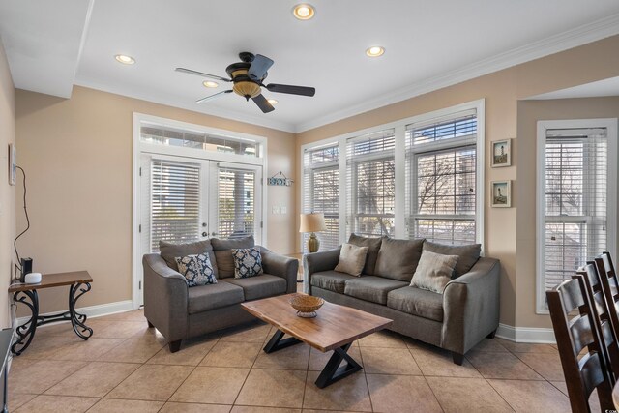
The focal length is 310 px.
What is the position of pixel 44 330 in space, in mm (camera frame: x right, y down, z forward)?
(-2784, 1298, 3250)

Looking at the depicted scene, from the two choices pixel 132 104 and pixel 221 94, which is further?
pixel 132 104

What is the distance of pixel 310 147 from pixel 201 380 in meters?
3.88

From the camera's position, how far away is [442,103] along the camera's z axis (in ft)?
11.7

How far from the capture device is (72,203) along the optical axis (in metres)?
3.47

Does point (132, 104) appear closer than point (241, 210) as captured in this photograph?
Yes

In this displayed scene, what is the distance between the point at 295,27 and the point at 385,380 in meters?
2.88

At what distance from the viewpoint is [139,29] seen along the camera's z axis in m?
2.59

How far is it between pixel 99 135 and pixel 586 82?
16.1 feet

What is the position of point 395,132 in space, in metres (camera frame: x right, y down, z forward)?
(1.12, -0.96, 4.07)

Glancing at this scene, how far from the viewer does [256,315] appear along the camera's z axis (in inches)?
99.3

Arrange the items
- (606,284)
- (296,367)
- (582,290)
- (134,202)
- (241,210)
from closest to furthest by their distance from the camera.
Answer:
(582,290)
(606,284)
(296,367)
(134,202)
(241,210)

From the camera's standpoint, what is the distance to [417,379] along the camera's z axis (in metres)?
2.33

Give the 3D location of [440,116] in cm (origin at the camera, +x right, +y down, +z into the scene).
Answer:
(152, -104, 359)

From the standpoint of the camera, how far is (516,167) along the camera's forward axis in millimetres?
2994

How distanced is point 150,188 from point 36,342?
1.94 metres

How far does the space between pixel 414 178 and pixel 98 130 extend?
151 inches

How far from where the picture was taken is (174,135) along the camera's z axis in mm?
4254

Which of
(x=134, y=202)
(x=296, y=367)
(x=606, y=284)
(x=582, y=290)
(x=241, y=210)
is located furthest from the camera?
(x=241, y=210)

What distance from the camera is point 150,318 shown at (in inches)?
124

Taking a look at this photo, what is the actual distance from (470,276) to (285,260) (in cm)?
196

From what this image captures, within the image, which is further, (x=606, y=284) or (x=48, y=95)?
(x=48, y=95)

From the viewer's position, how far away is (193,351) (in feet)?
9.11
